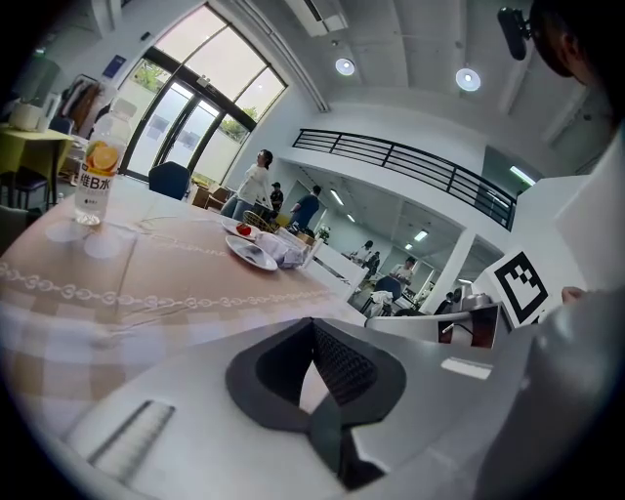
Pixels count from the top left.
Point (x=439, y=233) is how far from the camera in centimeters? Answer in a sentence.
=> Along the camera's viewing axis, point (x=439, y=233) is 325.0 cm out.
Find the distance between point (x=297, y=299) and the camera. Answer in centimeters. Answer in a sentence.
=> The camera is separated from point (x=297, y=299) by 31.4 cm.
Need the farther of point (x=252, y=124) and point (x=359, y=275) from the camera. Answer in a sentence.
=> Depth comparison of point (x=252, y=124) and point (x=359, y=275): the farther is point (x=252, y=124).
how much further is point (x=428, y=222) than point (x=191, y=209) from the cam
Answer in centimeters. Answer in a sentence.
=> The depth of point (x=428, y=222) exceeds that of point (x=191, y=209) by 277.4 cm.
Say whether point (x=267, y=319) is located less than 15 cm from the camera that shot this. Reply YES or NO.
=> NO
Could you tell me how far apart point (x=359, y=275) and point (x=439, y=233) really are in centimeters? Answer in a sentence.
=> In the real scene, point (x=359, y=275) and point (x=439, y=233) are separated by 407.8 cm, point to point.
